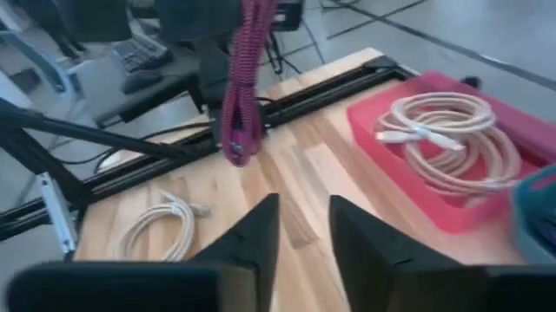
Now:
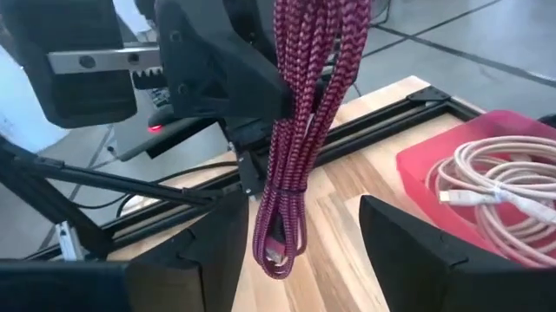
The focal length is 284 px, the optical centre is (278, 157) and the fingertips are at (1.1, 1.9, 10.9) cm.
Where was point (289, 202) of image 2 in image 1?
[245, 93]
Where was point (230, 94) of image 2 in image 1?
[200, 16]
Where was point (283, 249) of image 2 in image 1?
[242, 136]
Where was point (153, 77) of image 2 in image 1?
[143, 9]
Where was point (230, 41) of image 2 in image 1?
out of view
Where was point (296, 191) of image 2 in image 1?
[248, 84]
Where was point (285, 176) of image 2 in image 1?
[240, 71]
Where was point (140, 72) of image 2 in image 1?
[135, 3]
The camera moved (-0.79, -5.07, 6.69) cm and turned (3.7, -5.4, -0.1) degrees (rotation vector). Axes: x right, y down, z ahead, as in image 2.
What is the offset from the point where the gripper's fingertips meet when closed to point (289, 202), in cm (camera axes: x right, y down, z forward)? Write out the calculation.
Same point in image 1: (245, 93)
Lens distortion: small
With the camera's turn undone = (245, 93) rotated by (-3.7, 5.4, 0.1) degrees = (272, 112)
Disparity in y = 112 - 202 = -90 px
Pixels from centre = 112 - 157 = -45 px
Depth = (focal length * move down - pixels from centre * move ahead) / disparity = (284 * (-5.07) - (-45) * 6.69) / (-90) = (-1439.88 - (-301.05)) / (-90) = -1138.83 / (-90) = 12.7 cm
Right of the camera = (x - centre x) * depth / focal length = (289 - 278) * 12.7 / 284 = 0.5 cm
Down from the camera = (y - centre y) * depth / focal length = (202 - 157) * 12.7 / 284 = 2.0 cm
From the fingertips = (right, down, depth) - fingertips = (0.5, 2.0, 12.7) - (1.1, 1.9, 10.9) = (-0.6, 0.1, 1.8) cm
Between the fingers? no
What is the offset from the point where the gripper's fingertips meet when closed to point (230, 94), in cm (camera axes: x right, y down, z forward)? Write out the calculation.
Same point in image 1: (200, 16)
Lens distortion: small
With the camera's turn undone = (200, 16) rotated by (-3.7, 5.4, 0.1) degrees = (230, 41)
Disparity in y = 41 - 94 = -53 px
Pixels from centre = 41 - 157 = -116 px
Depth = (focal length * move down - pixels from centre * move ahead) / disparity = (284 * (-5.07) - (-116) * 6.69) / (-53) = (-1439.88 - (-776.04)) / (-53) = -663.84 / (-53) = 12.5 cm
Right of the camera = (x - centre x) * depth / focal length = (230 - 278) * 12.5 / 284 = -2.1 cm
Down from the camera = (y - centre y) * depth / focal length = (94 - 157) * 12.5 / 284 = -2.8 cm
From the fingertips = (right, down, depth) - fingertips = (-2.1, -2.8, 12.5) - (1.1, 1.9, 10.9) = (-3.2, -4.7, 1.6) cm
Between the fingers? no
